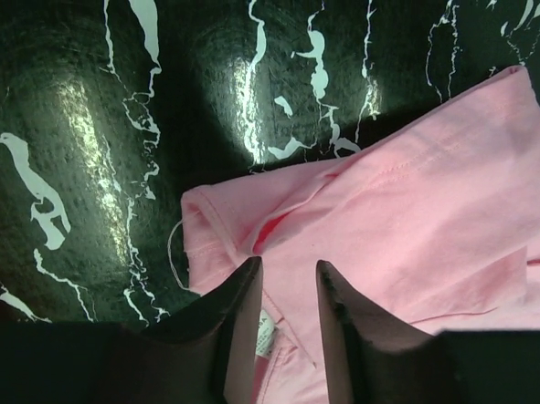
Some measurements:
To tow the white strip seen at (37, 186) toward the nearer side edge of the picture, do you pull it right? no
If this photo were converted to a disparity image with closer points shown lighter, which would be lighter, the white size tag seen at (267, 324) or the white strip seen at (37, 186)? the white strip
Measuring the gap starting at the gripper and ending at the white strip seen at (37, 186), which direction would the ruler point, from the camera's view, right or left? left
Suppose someone insists the white size tag seen at (267, 324) is not closer to the camera than the white strip seen at (37, 186). Are they right or wrong? right
